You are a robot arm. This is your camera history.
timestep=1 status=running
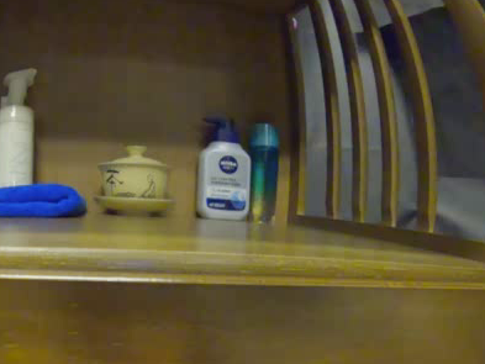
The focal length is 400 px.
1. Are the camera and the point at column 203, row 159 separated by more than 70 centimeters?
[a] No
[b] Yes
[a] No
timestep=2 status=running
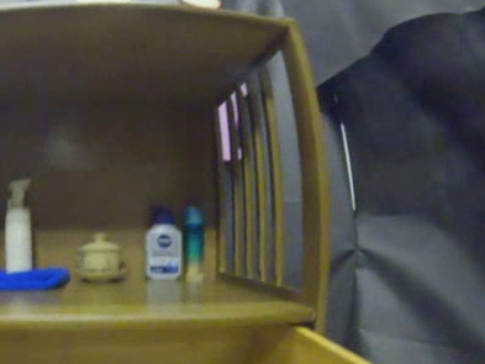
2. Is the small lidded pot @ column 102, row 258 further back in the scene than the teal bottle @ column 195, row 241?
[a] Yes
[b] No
[b] No
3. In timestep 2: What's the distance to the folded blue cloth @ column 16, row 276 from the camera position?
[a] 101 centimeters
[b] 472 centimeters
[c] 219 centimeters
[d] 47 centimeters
[d] 47 centimeters
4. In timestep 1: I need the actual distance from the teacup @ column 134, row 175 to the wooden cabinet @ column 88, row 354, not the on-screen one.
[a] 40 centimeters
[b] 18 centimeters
[a] 40 centimeters
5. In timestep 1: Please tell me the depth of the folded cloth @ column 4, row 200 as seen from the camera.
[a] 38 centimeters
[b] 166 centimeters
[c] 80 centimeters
[a] 38 centimeters
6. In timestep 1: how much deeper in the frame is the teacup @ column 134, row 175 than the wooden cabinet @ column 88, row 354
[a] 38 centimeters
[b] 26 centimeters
[a] 38 centimeters
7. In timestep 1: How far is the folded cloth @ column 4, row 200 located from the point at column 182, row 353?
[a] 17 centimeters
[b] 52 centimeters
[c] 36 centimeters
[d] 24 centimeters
[c] 36 centimeters
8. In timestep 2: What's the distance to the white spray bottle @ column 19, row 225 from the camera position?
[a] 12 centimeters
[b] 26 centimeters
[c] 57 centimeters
[c] 57 centimeters
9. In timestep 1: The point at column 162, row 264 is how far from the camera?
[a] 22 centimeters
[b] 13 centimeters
[b] 13 centimeters
